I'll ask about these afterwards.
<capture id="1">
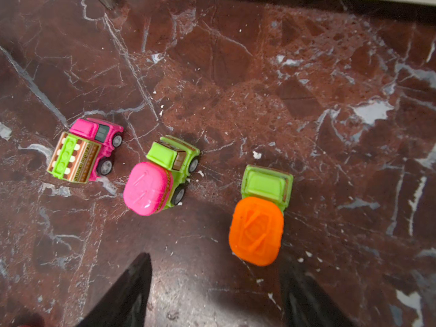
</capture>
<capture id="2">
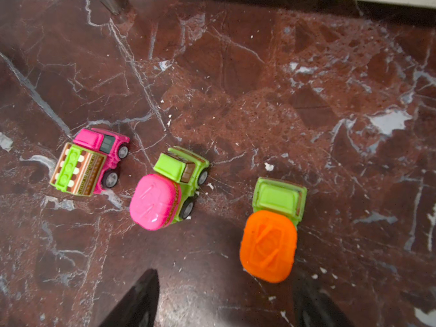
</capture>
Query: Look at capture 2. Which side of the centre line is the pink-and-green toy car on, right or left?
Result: left
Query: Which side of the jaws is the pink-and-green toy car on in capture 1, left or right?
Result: left
